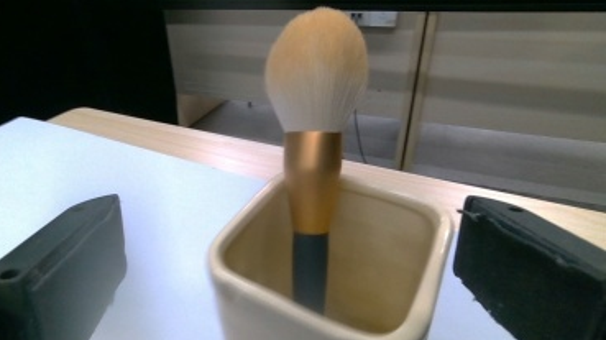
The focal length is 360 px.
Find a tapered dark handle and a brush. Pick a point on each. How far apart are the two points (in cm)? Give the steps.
Tapered dark handle: pixel (309, 247), depth ≈ 16.2 cm
Brush: pixel (317, 66), depth ≈ 14.4 cm
Offset across the image ≈ 7.6 cm
Depth offset = 16.2 - 14.4 = 1.8 cm
Total distance = √(offset across the image² + depth offset²) = √(7.6² + 1.8²) = 7.8 cm
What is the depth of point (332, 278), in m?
0.208
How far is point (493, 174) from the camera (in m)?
1.379
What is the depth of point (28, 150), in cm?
47.2
